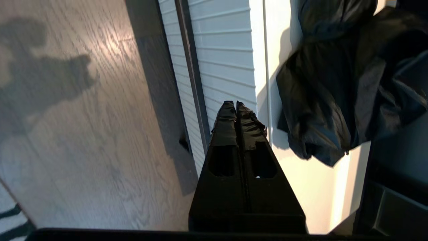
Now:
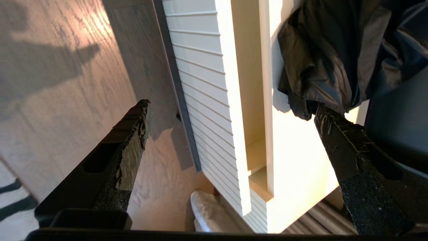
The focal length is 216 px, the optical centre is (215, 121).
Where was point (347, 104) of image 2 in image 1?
[347, 146]
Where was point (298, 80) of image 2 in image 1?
[296, 123]
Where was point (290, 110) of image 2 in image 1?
[289, 149]
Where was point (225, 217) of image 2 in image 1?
out of view
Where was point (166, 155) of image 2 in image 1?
[167, 180]
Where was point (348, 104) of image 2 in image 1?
[347, 146]
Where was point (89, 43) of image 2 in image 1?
[97, 71]
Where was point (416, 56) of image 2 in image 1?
[413, 104]
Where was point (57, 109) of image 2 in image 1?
[62, 134]
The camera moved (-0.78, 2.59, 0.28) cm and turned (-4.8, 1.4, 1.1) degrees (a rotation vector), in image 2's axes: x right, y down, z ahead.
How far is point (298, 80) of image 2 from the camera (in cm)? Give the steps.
In image 1: (296, 123)
Lens distortion: small
With the camera's turn undone = (296, 123) rotated by (4.8, -1.4, -1.1) degrees = (290, 103)
Disparity in y = 103 − 80 = 23 px
Pixels from centre = 103 − 121 = -18 px
Depth = (focal length × move down − pixels from centre × move ahead) ÷ disparity = (216 × 2.59 − (-18) × 0.28) ÷ 23 = (559.44 − (-5.04)) ÷ 23 = 564.48 ÷ 23 = 24.5 cm
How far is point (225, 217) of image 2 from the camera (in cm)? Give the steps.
In image 1: out of view, so can't triangulate
Estimated depth ≈ 79.0 cm
